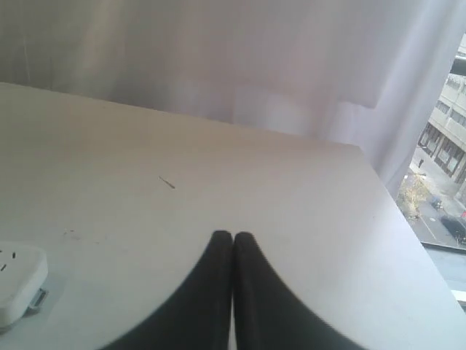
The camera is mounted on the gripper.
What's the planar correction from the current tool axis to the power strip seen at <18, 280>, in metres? Left 0.160 metres, down 0.112 metres
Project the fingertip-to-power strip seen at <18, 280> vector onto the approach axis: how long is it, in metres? Approx. 0.126 metres
